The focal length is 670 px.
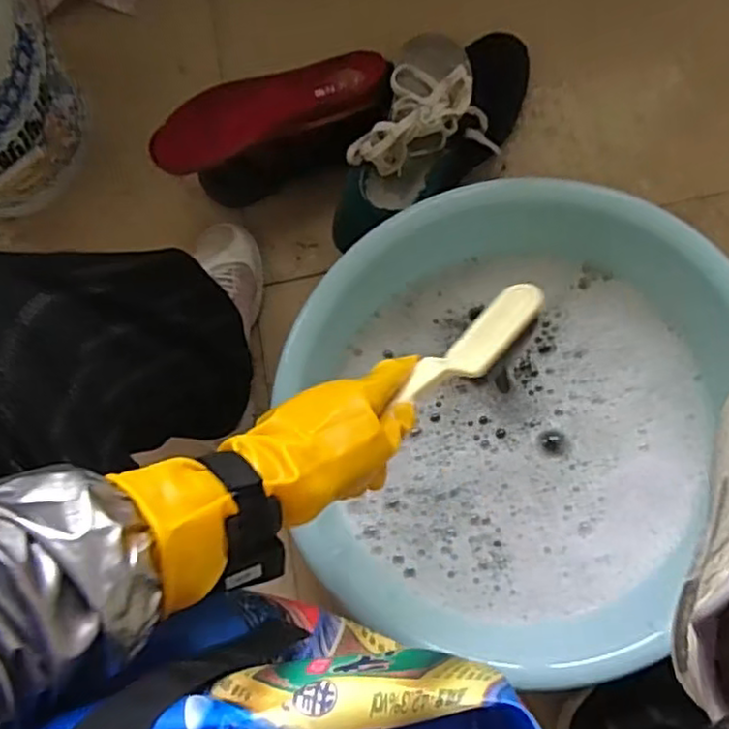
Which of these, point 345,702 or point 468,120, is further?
point 468,120

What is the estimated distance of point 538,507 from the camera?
0.661m

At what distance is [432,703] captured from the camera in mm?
281

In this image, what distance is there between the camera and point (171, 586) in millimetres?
323

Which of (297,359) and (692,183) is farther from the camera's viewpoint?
(692,183)

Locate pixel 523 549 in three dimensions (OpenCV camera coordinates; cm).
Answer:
(15.4, 18.6, 65.5)

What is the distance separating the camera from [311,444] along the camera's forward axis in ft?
1.306

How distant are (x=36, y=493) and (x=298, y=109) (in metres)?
0.532

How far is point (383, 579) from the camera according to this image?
659mm

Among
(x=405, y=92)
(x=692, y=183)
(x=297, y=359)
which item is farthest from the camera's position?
(x=692, y=183)

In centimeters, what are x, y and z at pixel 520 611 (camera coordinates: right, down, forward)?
(15.1, 24.5, 64.5)

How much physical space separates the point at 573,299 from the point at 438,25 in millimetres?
361

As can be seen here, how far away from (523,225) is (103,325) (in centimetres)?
40.5

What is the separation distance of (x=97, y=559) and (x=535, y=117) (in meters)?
0.682

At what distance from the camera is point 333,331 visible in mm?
656

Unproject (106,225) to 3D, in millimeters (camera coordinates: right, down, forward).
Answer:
(-316, -164, 818)

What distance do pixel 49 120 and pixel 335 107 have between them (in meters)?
0.318

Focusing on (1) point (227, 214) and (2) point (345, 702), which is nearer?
(2) point (345, 702)

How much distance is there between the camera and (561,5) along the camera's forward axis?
2.516ft

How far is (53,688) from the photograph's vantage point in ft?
0.889

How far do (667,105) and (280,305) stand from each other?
468 mm

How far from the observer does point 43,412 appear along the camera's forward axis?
36.9 centimetres

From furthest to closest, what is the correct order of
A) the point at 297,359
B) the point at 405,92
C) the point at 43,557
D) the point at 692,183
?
the point at 692,183 > the point at 405,92 > the point at 297,359 > the point at 43,557
